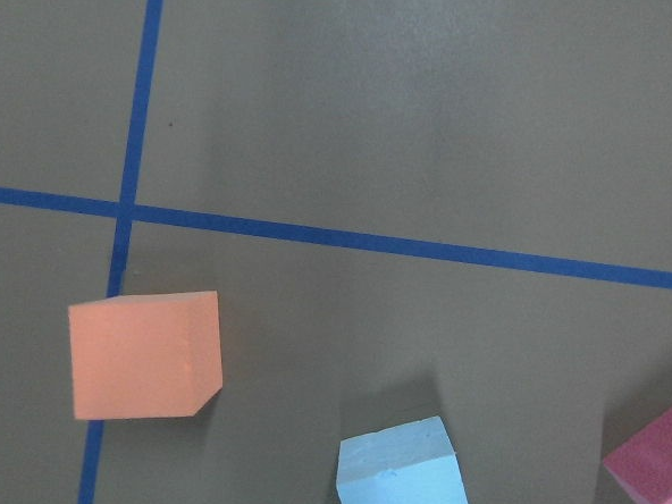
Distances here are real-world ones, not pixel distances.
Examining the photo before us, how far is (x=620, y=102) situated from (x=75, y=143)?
0.33 meters

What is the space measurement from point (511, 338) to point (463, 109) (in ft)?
0.46

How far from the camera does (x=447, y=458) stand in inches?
10.30

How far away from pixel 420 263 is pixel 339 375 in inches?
3.31

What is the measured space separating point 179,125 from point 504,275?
8.59 inches

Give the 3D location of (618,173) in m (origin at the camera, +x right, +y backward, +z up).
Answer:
(0.168, -0.312, 0.047)

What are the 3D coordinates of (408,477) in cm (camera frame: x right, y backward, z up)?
(3.6, -26.2, -11.3)

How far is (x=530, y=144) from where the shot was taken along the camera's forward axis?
31.4 cm

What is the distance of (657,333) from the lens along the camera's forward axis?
1.027 feet

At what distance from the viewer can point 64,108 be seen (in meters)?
0.32

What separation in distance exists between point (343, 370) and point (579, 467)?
15.3 cm

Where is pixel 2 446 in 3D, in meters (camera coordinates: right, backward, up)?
(-0.212, -0.330, -0.124)

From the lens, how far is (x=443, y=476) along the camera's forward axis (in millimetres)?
261

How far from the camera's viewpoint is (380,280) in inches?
12.56

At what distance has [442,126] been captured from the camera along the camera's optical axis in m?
0.32

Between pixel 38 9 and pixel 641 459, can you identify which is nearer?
pixel 641 459

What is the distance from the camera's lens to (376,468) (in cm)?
27.2

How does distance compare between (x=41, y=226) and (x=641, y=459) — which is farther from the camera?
(x=41, y=226)

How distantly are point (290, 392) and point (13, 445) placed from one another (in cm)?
18.1

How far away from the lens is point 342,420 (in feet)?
1.06
